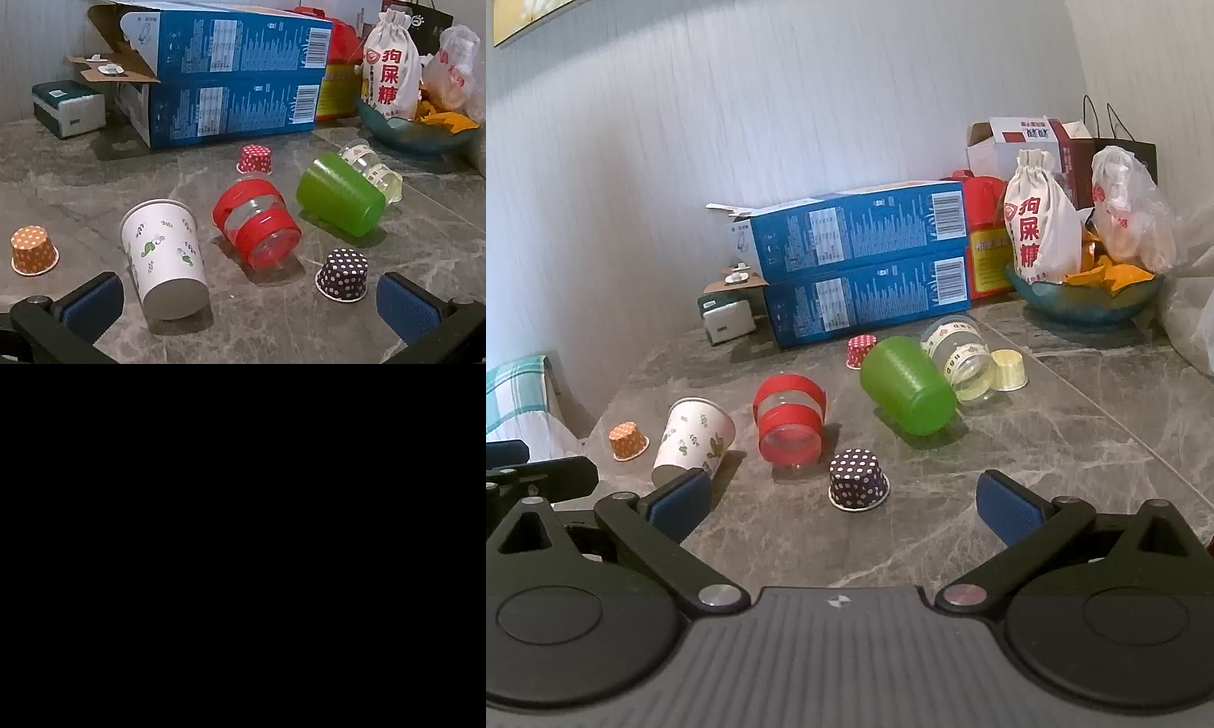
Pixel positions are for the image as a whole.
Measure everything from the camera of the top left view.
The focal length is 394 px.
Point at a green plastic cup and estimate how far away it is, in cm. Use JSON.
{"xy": [339, 200], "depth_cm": 40.8}
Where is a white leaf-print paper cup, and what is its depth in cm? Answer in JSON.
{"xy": [165, 258], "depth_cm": 28.2}
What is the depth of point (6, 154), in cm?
51.3
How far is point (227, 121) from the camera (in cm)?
61.1
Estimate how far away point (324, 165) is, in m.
0.423
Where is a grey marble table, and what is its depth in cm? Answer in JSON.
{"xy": [49, 181], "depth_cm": 46.3}
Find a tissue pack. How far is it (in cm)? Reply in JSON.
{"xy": [70, 108], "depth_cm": 56.6}
